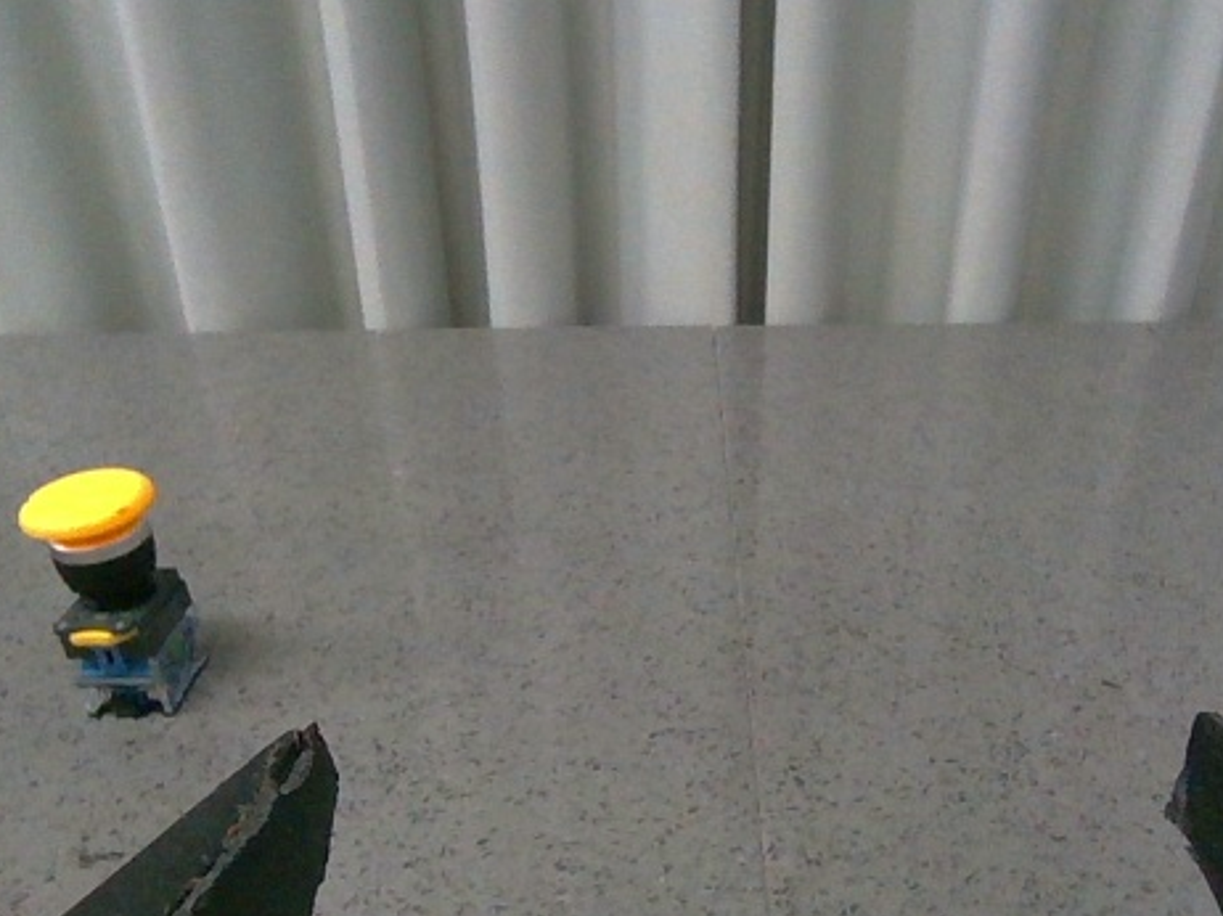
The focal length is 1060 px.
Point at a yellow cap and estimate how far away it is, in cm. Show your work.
Pixel: (91, 506)
Edge pixels: (22, 508), (149, 508)
Size in pixels = 149 - 22 = 127 px
Real size ≈ 3.7 cm
Depth = focal length × real size / size in pixels = 1060 × 3.7 / 127 = 30.9 cm
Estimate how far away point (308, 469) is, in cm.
49.7
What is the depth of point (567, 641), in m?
0.38
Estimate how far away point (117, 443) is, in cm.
52.4
